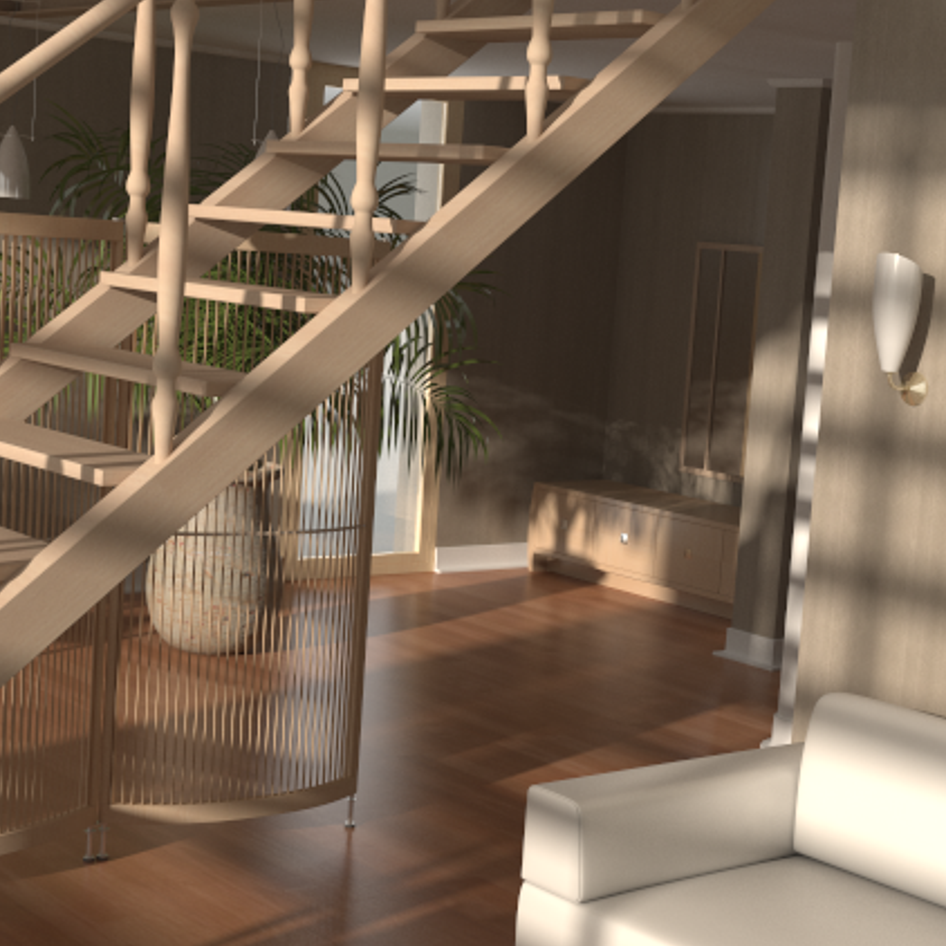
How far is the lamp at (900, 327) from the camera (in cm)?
464.5
